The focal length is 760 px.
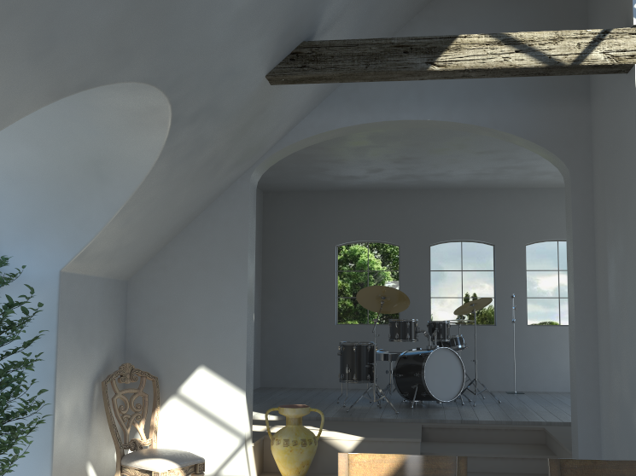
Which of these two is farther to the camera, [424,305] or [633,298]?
[424,305]

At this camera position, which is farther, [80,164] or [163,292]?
[163,292]

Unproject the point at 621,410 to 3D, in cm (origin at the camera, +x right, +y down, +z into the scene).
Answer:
(205, 117, 507)

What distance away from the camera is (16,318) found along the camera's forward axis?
517cm

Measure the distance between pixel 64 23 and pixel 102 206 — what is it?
2.06m

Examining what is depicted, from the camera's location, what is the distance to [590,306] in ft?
18.9

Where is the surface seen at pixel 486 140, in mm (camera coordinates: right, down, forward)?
(1822, -1058, 8171)

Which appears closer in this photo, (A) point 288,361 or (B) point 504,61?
(B) point 504,61

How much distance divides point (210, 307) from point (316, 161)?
359 centimetres

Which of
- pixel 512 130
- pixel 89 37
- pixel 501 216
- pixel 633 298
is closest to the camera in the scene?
pixel 89 37

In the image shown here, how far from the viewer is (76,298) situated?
540 cm

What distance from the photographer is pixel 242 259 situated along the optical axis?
6.20 m

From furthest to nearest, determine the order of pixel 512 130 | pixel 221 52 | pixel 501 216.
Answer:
pixel 501 216, pixel 512 130, pixel 221 52

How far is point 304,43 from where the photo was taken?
5.01m

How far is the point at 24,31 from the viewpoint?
9.94ft

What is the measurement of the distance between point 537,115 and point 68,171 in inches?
140

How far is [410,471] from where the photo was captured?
2.73 metres

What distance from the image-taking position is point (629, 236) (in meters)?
4.83

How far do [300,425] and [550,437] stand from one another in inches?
93.9

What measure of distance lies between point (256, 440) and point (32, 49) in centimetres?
417

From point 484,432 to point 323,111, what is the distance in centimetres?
352

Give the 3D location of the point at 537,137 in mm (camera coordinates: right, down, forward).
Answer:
(1740, -795, 5974)

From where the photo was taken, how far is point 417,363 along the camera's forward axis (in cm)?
866
